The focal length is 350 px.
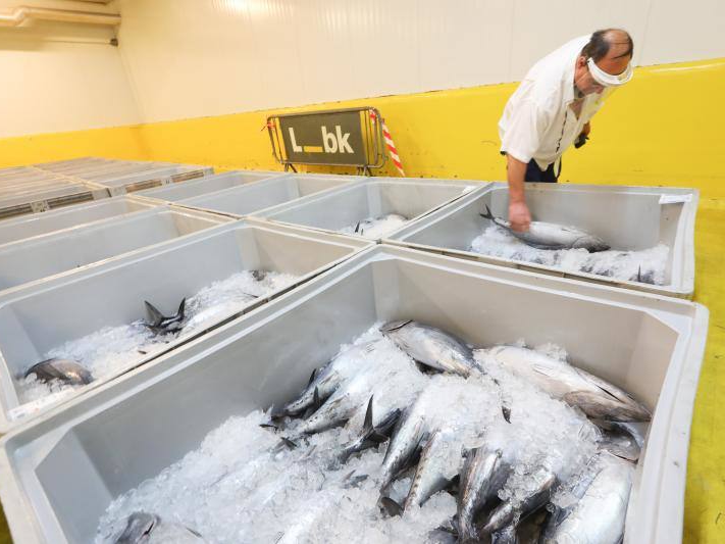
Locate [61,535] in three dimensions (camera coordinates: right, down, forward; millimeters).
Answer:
(-519, 454, 609)

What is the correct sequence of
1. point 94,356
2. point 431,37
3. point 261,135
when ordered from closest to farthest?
point 94,356, point 431,37, point 261,135

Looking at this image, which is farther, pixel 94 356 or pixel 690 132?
pixel 690 132

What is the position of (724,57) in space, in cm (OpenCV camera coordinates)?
(230, -136, 219)

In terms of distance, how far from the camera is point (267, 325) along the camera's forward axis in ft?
3.58

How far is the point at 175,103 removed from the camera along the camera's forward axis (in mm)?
7304

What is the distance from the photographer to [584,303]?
3.35 ft

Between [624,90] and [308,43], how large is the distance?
3.47 m

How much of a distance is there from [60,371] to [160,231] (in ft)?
4.11

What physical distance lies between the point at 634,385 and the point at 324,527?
93 cm

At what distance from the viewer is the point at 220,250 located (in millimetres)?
1927

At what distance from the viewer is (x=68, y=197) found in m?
2.91

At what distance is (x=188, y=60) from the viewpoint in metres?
6.37

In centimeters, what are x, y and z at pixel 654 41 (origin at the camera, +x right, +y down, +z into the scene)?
(199, -157, 236)

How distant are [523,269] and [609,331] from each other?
29cm

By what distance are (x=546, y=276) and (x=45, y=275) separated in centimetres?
257

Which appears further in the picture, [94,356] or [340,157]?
[340,157]

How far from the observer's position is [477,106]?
3.26 m

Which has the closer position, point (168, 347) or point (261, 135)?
point (168, 347)

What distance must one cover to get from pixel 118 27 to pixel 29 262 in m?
8.84

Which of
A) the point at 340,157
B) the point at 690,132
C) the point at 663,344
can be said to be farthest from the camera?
the point at 340,157

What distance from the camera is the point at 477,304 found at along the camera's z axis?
125 centimetres

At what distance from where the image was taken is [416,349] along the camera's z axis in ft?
4.16
